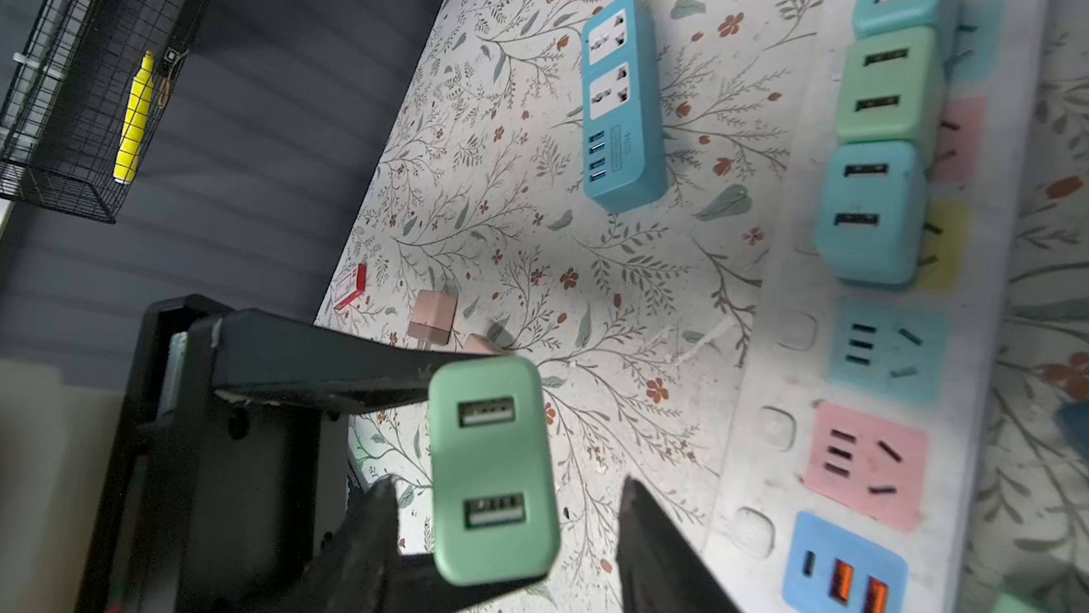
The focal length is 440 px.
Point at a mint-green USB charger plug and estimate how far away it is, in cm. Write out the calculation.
Pixel: (493, 469)
Edge pixels: (431, 474), (552, 468)
Size in pixels = √((552 − 431)² + (474 − 468)²) = 121 px
Real size ≈ 2.5 cm
Distance = focal length × real size / size in pixels = 440 × 2.5 / 121 = 9.1 cm
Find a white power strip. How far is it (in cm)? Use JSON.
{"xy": [777, 386], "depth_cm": 19.6}
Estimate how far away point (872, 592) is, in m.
0.16
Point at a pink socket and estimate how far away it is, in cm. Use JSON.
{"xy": [865, 465], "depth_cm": 16.8}
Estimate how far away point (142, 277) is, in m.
0.58
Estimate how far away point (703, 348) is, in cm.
25.4
